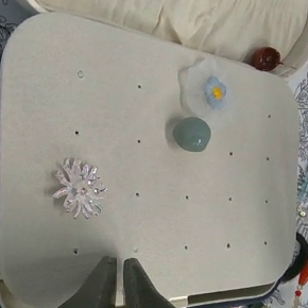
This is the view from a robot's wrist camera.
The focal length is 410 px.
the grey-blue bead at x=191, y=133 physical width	15 millimeters
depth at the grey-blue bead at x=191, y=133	161 millimeters
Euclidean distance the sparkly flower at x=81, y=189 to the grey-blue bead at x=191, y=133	50 millimeters
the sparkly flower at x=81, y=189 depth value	144 millimeters
